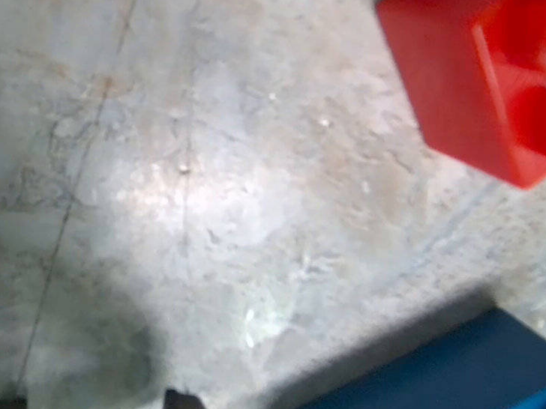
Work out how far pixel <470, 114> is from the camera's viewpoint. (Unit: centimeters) 9.6 cm
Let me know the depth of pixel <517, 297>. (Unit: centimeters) 14.6 cm
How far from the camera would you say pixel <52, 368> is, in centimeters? 9.0 cm
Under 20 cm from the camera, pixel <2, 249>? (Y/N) Y
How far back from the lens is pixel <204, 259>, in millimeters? 97 mm
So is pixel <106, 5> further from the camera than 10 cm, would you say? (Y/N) N
